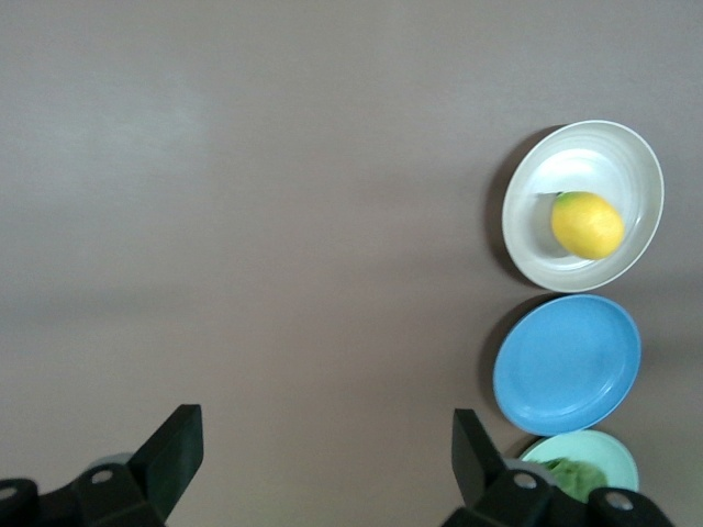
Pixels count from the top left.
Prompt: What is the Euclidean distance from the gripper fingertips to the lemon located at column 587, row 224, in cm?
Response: 40.1 centimetres

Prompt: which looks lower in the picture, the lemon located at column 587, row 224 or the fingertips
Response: the fingertips

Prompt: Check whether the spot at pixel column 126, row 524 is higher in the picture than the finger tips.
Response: no

